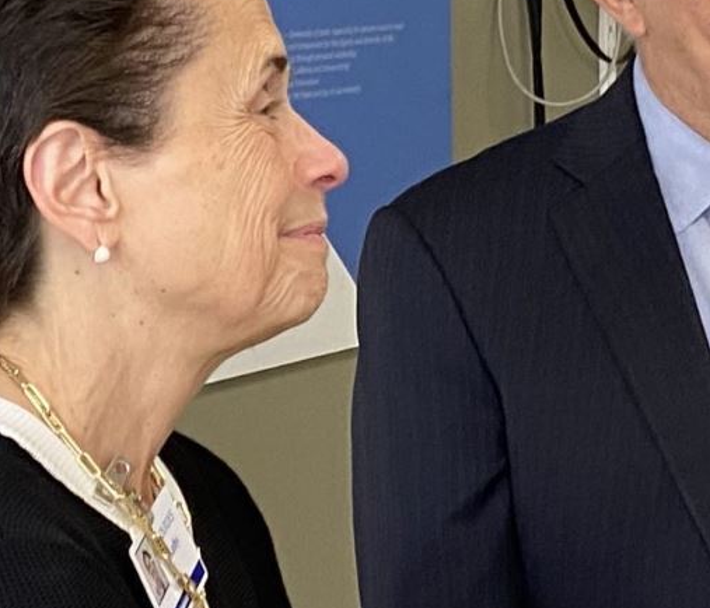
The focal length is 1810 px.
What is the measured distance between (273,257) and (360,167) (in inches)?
59.8

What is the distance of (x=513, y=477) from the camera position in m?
1.69

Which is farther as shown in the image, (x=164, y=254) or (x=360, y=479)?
(x=360, y=479)

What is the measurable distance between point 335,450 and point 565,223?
1.24m

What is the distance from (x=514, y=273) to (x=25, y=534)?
0.70 m

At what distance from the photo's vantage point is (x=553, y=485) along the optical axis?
1671mm

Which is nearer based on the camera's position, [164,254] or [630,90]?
[164,254]

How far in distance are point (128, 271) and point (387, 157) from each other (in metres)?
1.65

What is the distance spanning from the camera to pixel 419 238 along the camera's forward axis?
68.7 inches

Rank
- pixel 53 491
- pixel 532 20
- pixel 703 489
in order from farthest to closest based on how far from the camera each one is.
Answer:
pixel 532 20 > pixel 703 489 > pixel 53 491

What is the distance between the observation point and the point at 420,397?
170cm

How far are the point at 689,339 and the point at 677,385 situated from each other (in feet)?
0.15

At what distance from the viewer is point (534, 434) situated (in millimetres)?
1677

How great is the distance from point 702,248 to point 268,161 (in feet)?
1.88

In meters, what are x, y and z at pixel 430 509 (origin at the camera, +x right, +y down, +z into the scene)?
(0.07, 0.19, 1.69)

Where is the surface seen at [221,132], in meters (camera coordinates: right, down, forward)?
(-0.09, -0.12, 1.29)

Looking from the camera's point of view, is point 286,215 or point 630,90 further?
point 630,90

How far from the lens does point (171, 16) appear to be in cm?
128

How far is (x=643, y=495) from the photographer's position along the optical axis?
5.41ft

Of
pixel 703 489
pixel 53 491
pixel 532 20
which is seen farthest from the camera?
pixel 532 20

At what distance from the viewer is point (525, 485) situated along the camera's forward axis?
66.3 inches

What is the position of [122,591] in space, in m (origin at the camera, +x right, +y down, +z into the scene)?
(-0.15, 0.19, 1.19)

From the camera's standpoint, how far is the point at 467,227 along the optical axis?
1.75m
